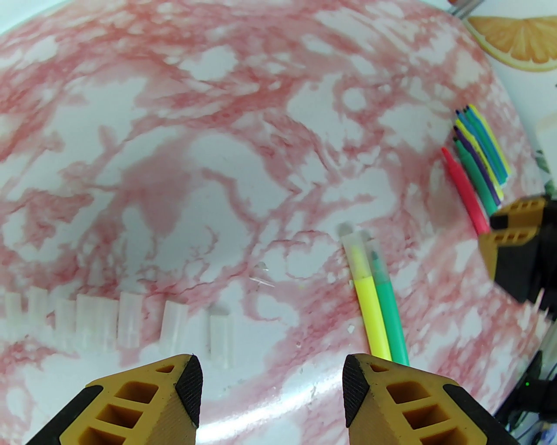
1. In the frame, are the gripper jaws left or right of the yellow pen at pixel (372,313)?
Left
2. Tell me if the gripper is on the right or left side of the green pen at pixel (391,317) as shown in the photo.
Left
